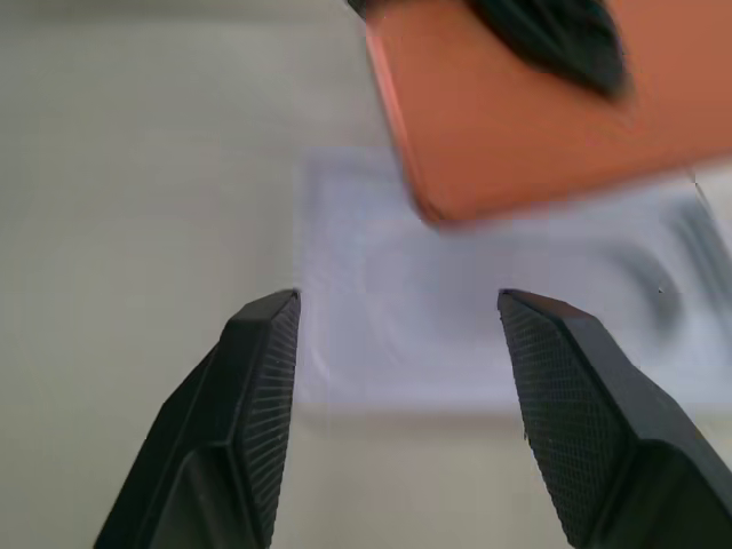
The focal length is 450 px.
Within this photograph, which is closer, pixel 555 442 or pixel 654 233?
pixel 555 442

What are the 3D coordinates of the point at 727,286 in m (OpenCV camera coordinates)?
(0.172, 0.006, 0.208)

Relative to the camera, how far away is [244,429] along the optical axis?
60mm

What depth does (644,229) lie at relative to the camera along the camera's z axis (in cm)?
21.4

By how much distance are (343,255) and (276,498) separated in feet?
0.35

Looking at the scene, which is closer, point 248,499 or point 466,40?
point 248,499

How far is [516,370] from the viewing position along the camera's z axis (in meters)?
0.10

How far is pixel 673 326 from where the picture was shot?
190 mm

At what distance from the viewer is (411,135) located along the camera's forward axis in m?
0.13

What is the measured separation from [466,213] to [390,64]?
53mm

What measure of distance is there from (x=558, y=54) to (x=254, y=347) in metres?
0.12

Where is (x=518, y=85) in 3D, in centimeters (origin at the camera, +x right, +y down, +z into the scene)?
(4.9, -5.8, 13.8)

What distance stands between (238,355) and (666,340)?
0.617ft

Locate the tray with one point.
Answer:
[459,342]

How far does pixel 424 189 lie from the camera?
128 millimetres

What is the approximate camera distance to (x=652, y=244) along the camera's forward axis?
21.1cm

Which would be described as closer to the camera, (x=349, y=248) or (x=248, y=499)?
(x=248, y=499)

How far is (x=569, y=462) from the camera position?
6.9cm

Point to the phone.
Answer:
[503, 125]
